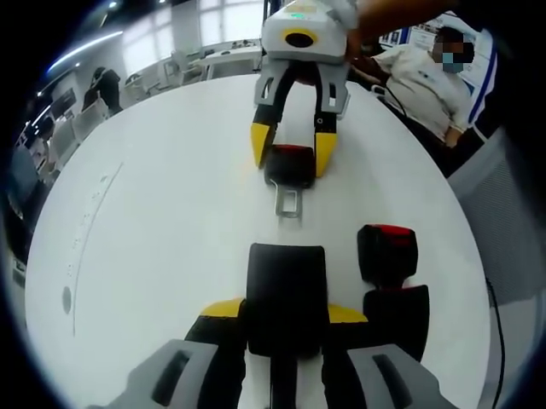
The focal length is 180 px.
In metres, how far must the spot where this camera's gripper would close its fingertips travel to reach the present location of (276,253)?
0.037

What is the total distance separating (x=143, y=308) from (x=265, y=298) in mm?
110

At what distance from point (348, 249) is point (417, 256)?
0.207 ft

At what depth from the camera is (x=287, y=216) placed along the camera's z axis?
16.0cm

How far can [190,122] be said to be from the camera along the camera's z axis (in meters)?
0.254

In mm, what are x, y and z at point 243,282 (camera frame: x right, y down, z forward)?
(-27, 47, 129)

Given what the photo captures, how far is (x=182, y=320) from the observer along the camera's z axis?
108mm

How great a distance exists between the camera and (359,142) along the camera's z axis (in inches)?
9.21

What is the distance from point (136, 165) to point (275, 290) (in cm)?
26.0

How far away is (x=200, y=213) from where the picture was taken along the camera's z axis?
15.9cm

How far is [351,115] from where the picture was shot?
0.938ft

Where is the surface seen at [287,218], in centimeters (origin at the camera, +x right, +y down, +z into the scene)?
(0.8, -0.1, 16.0)

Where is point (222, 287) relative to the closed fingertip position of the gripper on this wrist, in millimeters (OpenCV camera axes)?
(-47, -7, 10)

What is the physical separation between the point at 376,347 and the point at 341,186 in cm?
16.0

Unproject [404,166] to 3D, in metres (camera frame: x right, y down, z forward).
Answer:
(0.188, -0.080, 0.216)

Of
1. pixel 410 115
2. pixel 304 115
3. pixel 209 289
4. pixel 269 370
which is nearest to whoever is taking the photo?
pixel 269 370

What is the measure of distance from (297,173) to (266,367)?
16.8 centimetres

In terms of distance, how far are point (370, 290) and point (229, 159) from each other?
19.8 centimetres

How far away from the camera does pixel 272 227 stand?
154mm

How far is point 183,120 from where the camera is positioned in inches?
10.27

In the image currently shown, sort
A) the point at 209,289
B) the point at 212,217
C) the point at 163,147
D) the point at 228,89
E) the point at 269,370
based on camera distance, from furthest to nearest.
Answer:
the point at 228,89, the point at 163,147, the point at 212,217, the point at 209,289, the point at 269,370

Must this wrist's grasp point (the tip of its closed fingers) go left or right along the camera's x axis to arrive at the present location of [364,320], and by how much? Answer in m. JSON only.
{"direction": "right", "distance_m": 0.041}

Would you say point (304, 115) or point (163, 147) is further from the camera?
point (304, 115)

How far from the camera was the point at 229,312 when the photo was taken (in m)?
0.089

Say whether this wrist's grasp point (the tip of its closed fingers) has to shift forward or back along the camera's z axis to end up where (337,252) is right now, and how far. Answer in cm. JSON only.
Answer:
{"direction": "forward", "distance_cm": 2.9}

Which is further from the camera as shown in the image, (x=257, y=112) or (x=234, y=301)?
(x=257, y=112)

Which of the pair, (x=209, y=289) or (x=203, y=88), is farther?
(x=203, y=88)
